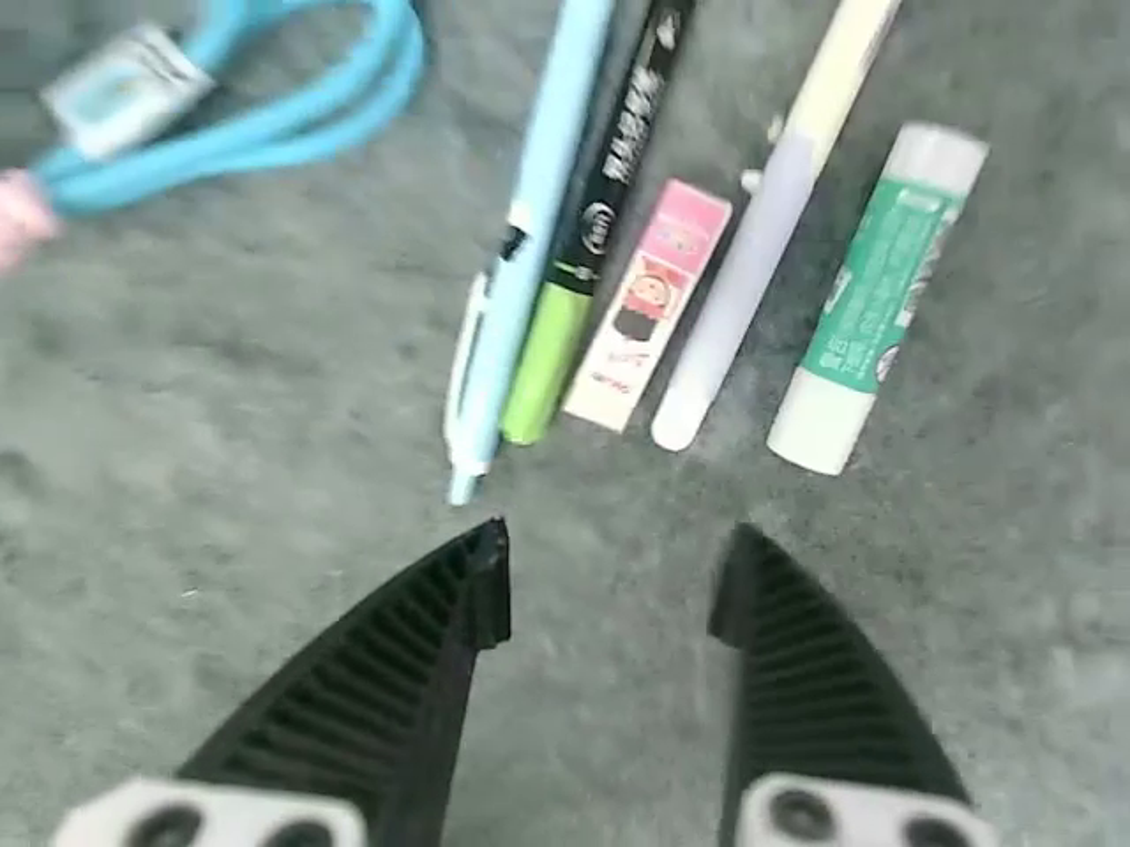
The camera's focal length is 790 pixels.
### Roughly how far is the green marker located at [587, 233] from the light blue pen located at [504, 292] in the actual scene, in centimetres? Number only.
2.5

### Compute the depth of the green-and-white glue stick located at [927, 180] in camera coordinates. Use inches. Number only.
7.1

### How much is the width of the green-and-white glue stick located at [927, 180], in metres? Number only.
0.019

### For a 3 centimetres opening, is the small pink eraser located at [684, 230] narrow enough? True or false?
true

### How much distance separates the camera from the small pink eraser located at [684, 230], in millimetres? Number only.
187

